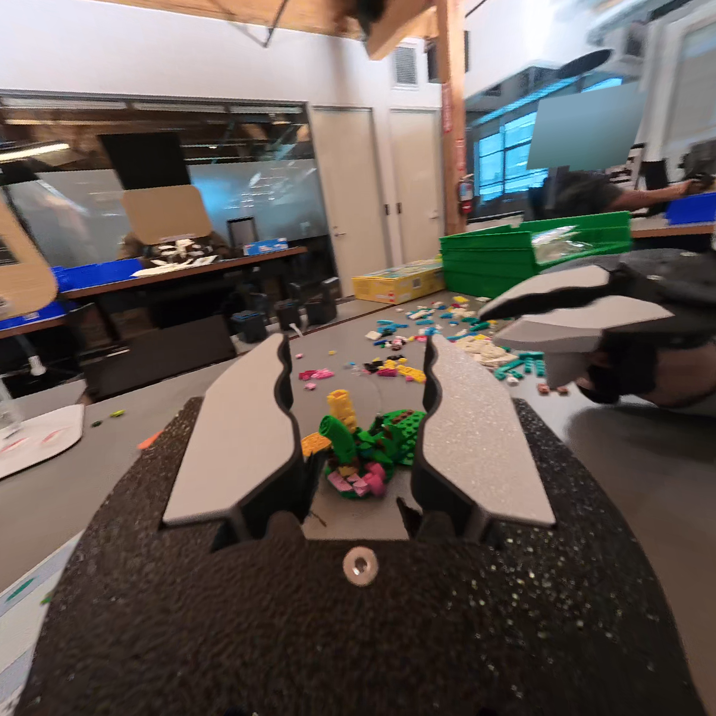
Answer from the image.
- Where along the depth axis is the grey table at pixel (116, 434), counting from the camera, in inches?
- Roughly 14.0 in
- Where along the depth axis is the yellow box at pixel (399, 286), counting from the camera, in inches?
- Roughly 27.6 in
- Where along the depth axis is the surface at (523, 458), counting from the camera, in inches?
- Roughly 2.9 in
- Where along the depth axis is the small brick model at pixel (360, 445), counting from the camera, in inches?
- Roughly 8.8 in
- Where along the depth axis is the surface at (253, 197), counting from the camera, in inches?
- Roughly 145.0 in
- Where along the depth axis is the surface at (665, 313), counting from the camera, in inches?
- Roughly 6.7 in
